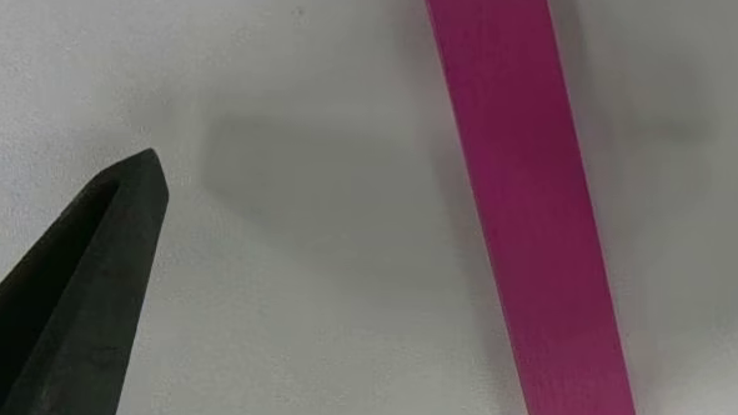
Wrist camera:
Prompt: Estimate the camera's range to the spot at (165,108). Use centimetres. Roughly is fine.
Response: 13

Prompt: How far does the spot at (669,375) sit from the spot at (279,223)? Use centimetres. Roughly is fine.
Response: 8

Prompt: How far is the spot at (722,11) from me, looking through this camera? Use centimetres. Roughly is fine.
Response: 13

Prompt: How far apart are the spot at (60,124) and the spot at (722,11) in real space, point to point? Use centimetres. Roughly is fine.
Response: 11

